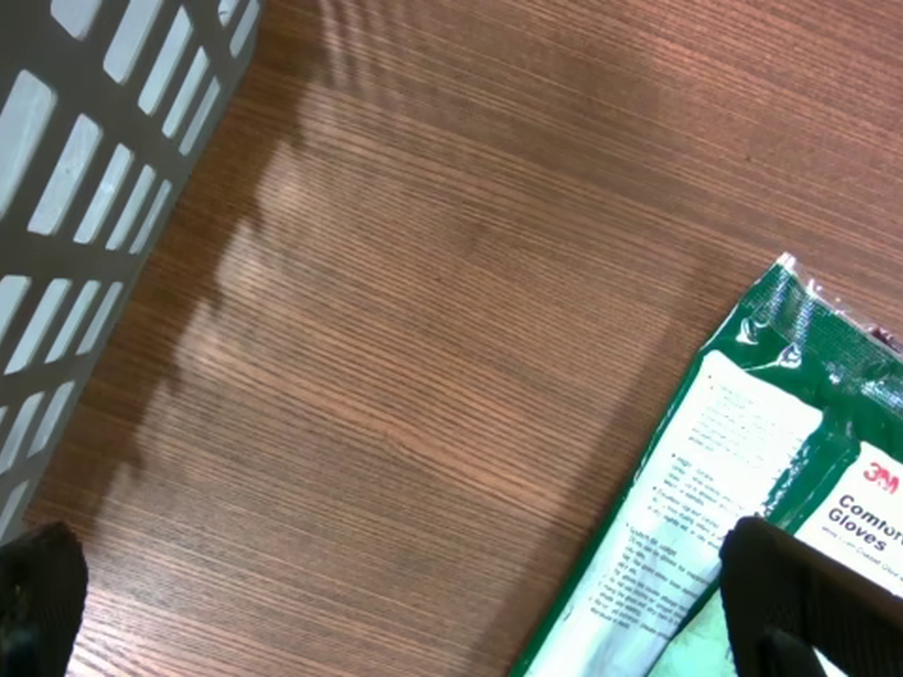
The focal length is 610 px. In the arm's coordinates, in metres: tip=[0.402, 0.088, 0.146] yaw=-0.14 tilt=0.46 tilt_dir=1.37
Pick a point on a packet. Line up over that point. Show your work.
Packet: pixel (819, 435)
Spot straight below the gripper: (392, 423)
Offset right in the picture: about 0.172 m
Offset up in the picture: about -0.002 m
Picture right, in the arm's axes = (cos(yaw), sin(yaw)) = (cos(-0.14), sin(-0.14)) = (0.990, -0.140)
Picture up, in the arm's axes = (-sin(yaw), cos(yaw)) = (0.140, 0.990)
Move = offset right * picture right + offset up * picture up = 0.172 * (0.990, -0.140) + (-0.002) * (0.140, 0.990) = (0.170, -0.026) m
New position = tip + move = (0.402, 0.088) + (0.170, -0.026) = (0.572, 0.062) m
Distance to move = sqrt(0.170^2 + (-0.026)^2) = 0.172 m
Lined up before moving (within 0.02 m)? 0.172 >= 0.02, so no
